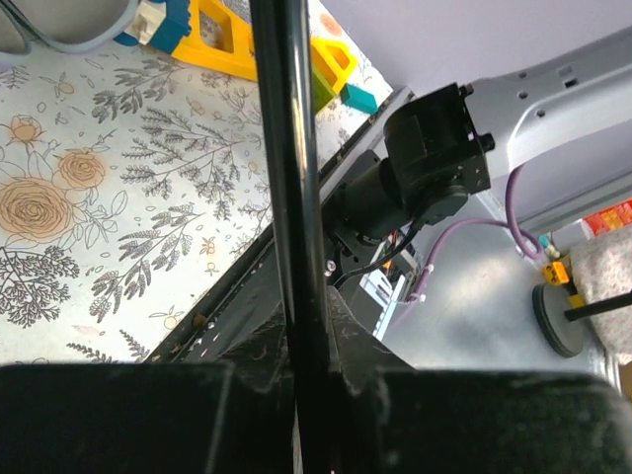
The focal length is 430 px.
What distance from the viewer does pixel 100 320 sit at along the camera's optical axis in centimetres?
24.4

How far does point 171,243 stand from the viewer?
0.29 metres

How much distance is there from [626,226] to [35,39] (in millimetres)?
789

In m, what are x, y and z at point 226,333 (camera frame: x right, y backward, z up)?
(-0.061, -0.290, -0.066)

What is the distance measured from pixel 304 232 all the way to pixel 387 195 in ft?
1.00

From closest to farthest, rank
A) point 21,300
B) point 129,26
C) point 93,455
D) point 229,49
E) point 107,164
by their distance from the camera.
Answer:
point 93,455, point 21,300, point 107,164, point 129,26, point 229,49

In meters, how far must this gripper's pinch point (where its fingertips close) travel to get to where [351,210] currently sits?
0.25

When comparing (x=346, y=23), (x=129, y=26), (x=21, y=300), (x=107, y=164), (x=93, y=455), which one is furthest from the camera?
(x=346, y=23)

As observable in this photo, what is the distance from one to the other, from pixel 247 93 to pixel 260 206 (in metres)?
0.12

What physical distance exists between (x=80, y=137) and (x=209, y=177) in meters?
0.09

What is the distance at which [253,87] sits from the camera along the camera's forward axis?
41.9cm

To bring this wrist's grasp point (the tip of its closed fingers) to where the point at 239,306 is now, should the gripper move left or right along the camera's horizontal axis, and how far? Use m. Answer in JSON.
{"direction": "left", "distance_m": 0.054}

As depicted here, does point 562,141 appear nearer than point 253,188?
Yes

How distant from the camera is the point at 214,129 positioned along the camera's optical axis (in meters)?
0.36

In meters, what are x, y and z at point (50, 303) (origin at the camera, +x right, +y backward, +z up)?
(-0.146, -0.232, -0.037)

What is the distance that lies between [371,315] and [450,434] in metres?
0.36

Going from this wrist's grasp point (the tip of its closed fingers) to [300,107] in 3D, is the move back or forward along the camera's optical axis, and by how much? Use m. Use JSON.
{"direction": "back", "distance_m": 0.088}

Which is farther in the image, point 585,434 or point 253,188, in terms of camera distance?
point 253,188

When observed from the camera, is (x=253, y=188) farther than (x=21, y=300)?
Yes

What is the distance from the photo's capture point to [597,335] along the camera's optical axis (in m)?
0.68

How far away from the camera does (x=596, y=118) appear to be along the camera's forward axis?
0.29m

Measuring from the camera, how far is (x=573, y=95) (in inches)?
11.09

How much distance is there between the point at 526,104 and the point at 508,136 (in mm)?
24

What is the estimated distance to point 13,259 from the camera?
0.23 meters

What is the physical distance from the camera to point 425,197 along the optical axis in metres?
0.33

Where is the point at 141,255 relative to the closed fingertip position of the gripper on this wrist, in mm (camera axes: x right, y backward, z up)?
(-112, -127, 8)

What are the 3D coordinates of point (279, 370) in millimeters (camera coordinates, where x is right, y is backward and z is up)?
(-6, -75, -24)
